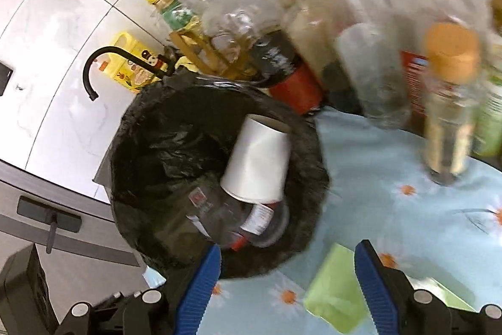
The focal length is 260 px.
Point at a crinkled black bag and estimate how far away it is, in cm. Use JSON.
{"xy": [178, 132], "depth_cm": 33.2}
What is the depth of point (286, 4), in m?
0.223
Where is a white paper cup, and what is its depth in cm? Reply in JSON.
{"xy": [256, 168], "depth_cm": 28.9}
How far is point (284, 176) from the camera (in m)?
0.314
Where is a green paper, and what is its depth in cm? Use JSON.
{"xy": [334, 297], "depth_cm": 26.1}
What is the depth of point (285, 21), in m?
0.248
